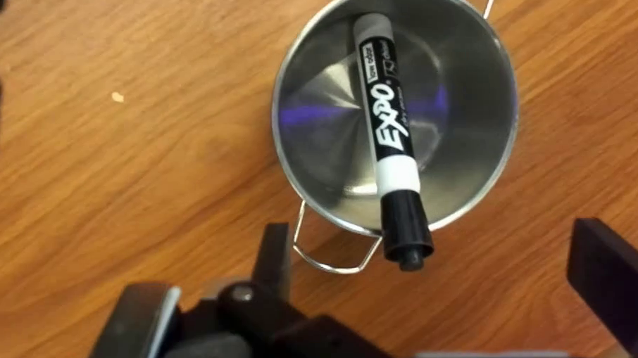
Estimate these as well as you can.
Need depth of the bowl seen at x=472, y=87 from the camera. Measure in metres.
0.220
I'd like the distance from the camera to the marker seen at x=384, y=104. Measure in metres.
0.205
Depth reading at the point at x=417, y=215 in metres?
0.182
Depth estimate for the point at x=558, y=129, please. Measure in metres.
0.268
